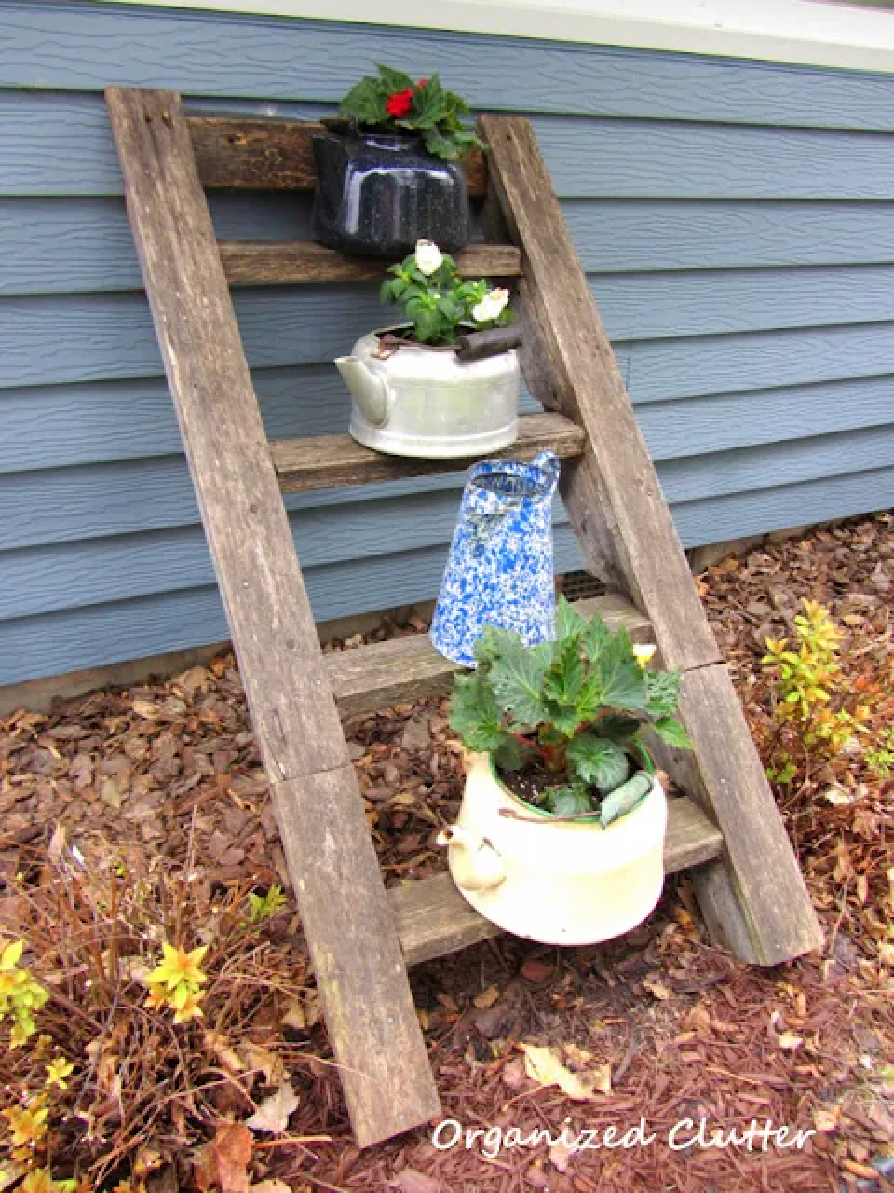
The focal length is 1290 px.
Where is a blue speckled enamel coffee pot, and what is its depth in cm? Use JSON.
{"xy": [500, 558], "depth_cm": 149.7}
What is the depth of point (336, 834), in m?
1.37
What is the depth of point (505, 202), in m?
1.74
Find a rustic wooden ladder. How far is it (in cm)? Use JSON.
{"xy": [412, 670], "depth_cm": 148.3}
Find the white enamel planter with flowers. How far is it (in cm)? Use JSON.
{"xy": [563, 781], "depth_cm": 141.8}
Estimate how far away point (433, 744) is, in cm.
198.0
